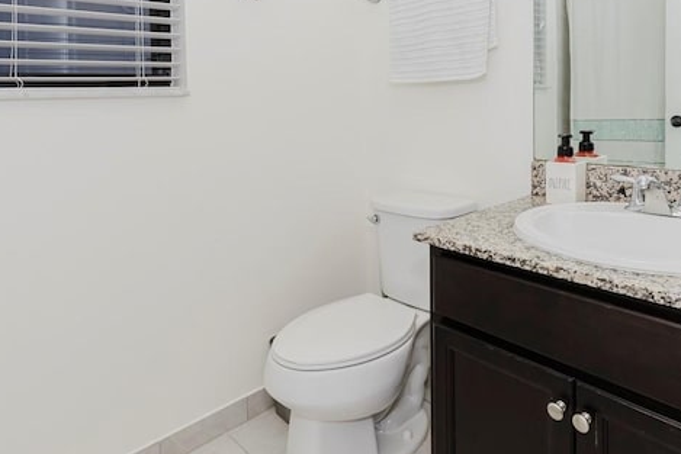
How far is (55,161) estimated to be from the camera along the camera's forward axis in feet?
4.56

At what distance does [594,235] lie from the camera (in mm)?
1202

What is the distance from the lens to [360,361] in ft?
4.68

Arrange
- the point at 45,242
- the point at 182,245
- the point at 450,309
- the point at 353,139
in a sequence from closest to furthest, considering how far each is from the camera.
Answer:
1. the point at 450,309
2. the point at 45,242
3. the point at 182,245
4. the point at 353,139

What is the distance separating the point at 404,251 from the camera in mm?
1797

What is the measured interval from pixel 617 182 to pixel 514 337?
1.87 ft

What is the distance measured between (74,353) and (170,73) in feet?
2.83

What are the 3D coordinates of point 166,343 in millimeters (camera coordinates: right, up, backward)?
(-542, -359, -1674)

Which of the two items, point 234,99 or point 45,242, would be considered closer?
point 45,242

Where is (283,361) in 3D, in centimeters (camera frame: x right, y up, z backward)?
(-15, -36, -144)

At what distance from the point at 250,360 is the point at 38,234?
0.83m

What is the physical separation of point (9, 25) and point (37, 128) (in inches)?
10.3

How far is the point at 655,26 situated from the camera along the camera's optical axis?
1.27 m

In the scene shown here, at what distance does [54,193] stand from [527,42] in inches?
55.1

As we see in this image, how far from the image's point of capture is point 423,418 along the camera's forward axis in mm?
1865

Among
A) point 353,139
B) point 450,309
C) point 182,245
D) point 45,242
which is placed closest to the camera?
point 450,309

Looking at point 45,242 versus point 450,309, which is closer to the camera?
point 450,309

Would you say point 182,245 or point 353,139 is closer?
point 182,245

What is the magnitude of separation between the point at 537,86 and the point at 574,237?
550 millimetres

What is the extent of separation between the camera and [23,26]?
4.37 feet

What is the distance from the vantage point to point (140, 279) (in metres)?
1.59

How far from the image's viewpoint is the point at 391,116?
199 cm

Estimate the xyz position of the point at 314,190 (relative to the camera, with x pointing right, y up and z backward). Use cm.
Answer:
(-10, 14, -198)
